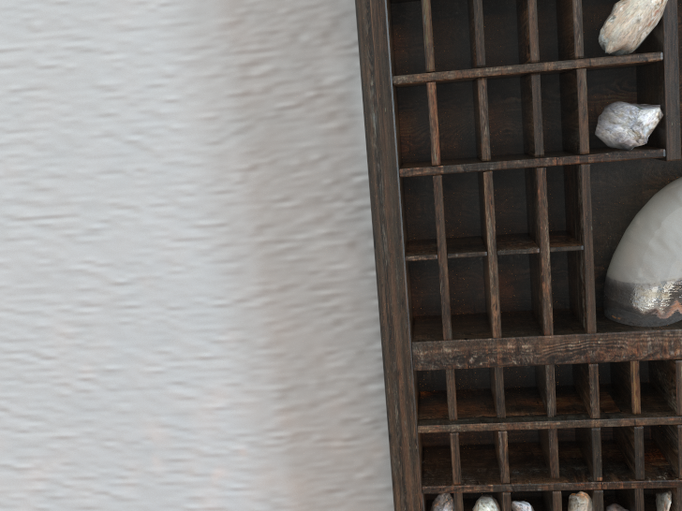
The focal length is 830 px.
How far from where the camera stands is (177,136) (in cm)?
47

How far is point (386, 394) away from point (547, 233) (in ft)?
0.36

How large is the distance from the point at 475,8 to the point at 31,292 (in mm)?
300

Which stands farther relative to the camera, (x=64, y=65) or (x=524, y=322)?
(x=64, y=65)

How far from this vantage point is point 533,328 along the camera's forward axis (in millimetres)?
408

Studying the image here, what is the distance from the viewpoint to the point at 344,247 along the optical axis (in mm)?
465

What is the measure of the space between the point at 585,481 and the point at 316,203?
20 centimetres

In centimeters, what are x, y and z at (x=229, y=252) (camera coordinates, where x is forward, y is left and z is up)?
(47, 6, 0)

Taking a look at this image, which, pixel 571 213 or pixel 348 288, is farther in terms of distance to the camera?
pixel 348 288

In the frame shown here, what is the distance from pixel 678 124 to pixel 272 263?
0.22 metres

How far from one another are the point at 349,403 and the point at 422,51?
199 mm

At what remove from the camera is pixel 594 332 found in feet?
1.28

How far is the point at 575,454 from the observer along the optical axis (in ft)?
1.43

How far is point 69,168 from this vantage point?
48 centimetres

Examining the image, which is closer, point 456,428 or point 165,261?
point 456,428

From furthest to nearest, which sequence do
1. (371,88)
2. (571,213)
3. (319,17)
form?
(319,17), (571,213), (371,88)

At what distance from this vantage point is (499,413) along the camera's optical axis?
1.33 feet

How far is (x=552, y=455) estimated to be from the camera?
41cm

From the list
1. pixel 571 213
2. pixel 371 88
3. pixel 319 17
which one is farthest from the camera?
pixel 319 17

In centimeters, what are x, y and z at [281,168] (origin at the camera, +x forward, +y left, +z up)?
(46, 3, 5)

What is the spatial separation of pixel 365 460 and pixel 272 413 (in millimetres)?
60

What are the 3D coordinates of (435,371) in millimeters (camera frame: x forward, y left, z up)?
(455, -51, -63)

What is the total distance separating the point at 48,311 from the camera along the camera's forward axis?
1.60ft
